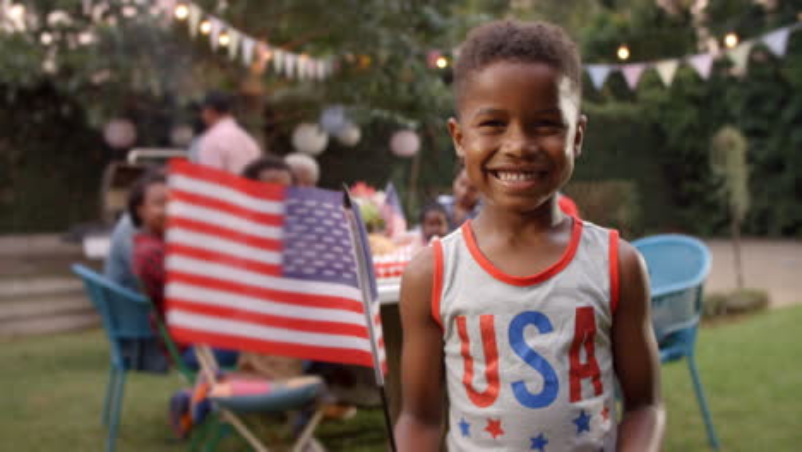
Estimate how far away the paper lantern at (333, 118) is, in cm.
779.7
